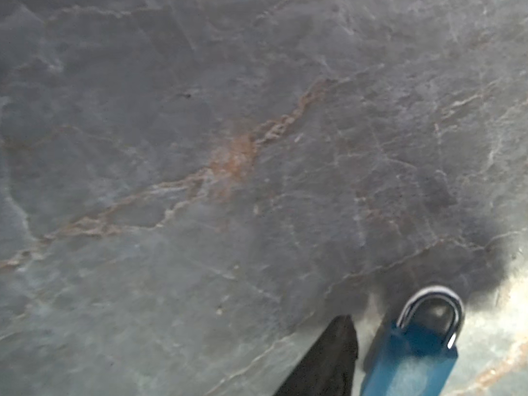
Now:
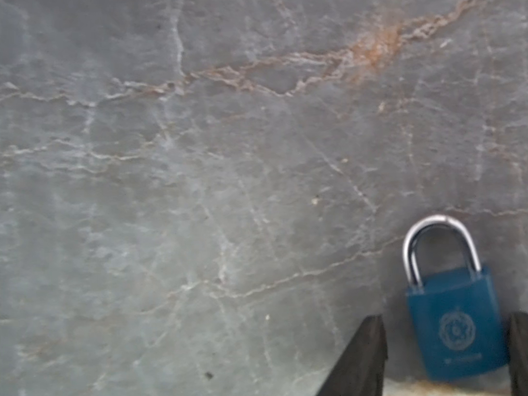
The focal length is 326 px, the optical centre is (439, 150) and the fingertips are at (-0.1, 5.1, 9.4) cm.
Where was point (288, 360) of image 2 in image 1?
out of view
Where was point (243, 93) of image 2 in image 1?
[110, 238]
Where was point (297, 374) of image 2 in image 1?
out of view
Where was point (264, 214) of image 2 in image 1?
[172, 339]
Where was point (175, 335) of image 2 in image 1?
out of view
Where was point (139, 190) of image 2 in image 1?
[27, 364]
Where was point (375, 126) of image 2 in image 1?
[256, 228]
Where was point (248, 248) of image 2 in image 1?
[167, 375]
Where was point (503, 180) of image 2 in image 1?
[385, 238]
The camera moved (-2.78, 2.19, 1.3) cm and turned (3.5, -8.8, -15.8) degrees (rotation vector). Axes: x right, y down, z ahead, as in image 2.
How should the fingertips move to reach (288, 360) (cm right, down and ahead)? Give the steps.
Match in image 1: out of view, so can't triangulate
Estimated depth ≈ 10.6 cm
Right of the camera ≈ -4.9 cm
Down from the camera ≈ 6.4 cm
Offset = (right, down, depth) - fingertips = (-4.9, 6.4, 10.6) - (-0.1, 5.1, 9.4) = (-4.8, 1.3, 1.2) cm
Between the fingers? maybe
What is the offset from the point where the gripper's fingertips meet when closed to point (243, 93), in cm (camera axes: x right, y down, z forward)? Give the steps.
Match in image 1: (110, 238)
Lens distortion: small, but non-square pixels can throw off triangulation
Estimated depth ≈ 10.0 cm
Right of the camera = (x - centre x) · depth / focal length = (243 - 439) · 10.0 / 326 = -6.0 cm
Down from the camera = (y - centre y) · depth / focal length = (93 - 150) · 10.0 / 326 = -1.7 cm
Offset = (right, down, depth) - fingertips = (-6.0, -1.7, 10.0) - (-0.1, 5.1, 9.4) = (-5.9, -6.8, 0.6) cm
Between the fingers? no
